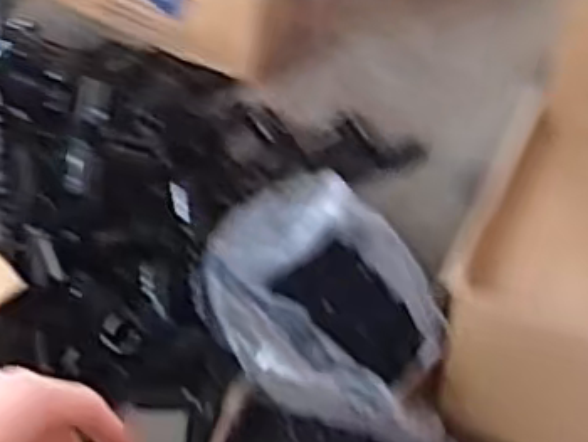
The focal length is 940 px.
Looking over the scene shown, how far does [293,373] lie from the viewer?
2.667 ft

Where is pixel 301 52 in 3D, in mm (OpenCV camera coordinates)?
(10, -219, 1232)

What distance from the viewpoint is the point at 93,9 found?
108.1 cm

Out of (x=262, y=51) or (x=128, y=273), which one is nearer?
(x=128, y=273)

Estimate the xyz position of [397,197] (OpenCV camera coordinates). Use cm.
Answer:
(11.4, -2.6, 105.1)

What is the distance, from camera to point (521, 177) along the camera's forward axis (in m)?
1.02

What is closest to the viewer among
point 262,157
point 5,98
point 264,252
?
point 264,252

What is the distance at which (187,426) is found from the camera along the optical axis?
86.6 centimetres

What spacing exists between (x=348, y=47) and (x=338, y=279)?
409 millimetres

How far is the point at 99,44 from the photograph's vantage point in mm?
1098

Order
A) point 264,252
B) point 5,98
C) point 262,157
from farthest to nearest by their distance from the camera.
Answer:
point 262,157 → point 5,98 → point 264,252

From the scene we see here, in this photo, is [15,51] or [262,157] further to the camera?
[262,157]

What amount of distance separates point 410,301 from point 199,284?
203mm

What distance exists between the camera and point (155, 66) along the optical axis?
42.97 inches

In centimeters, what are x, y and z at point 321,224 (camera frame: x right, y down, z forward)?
(2.6, 0.3, 88.5)

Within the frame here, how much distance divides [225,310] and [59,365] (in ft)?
0.53

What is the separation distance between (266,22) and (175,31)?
0.339 ft

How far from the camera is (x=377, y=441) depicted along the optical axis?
81.7 cm

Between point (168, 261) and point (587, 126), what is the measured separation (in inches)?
17.52

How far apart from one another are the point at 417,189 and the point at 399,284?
0.16 meters

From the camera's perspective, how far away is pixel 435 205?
1026 millimetres

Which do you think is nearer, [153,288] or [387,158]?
[153,288]

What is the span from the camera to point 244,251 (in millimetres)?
864
